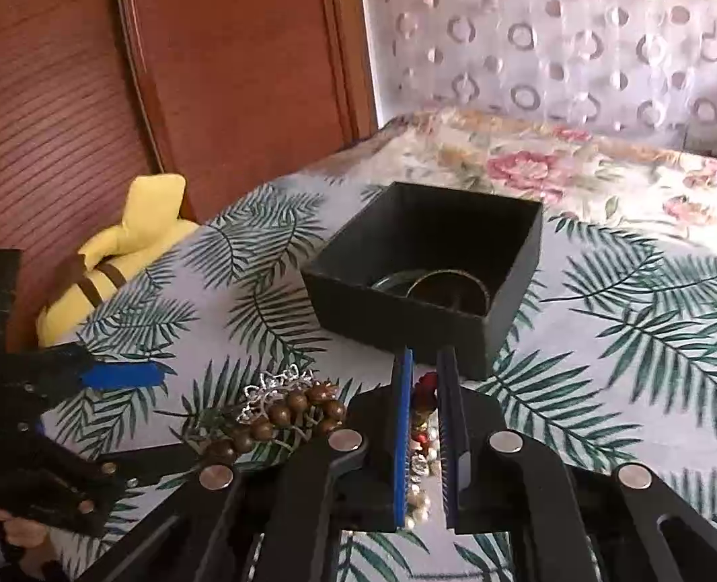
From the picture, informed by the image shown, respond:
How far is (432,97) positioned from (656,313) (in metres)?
2.163

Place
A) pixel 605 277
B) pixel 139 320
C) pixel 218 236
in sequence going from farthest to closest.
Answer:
pixel 218 236 → pixel 139 320 → pixel 605 277

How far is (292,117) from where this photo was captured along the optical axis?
1.185 meters

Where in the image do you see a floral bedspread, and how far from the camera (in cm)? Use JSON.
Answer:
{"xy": [561, 167], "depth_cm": 102.1}

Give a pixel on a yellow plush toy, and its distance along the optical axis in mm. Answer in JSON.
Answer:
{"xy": [116, 255], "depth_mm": 642}

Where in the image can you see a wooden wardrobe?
[89,39]

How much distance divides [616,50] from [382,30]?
49.95 inches

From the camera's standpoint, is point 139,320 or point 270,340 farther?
point 139,320

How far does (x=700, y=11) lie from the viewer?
992mm

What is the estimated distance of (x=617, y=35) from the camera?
1323 millimetres

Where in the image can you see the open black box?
(426, 267)

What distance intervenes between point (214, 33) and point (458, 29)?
1428 millimetres

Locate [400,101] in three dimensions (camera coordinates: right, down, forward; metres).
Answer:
(0.220, -1.095, 2.222)

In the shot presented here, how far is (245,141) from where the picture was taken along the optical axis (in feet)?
3.512

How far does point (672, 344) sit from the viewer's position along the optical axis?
21.4 centimetres

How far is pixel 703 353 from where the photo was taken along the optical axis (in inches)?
7.85

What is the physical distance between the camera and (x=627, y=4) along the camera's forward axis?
1.199 m

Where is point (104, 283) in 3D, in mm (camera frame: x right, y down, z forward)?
(-426, -3, 598)

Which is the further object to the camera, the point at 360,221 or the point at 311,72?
the point at 311,72

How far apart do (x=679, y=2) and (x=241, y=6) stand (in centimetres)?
175.0

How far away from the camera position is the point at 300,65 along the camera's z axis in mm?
1136
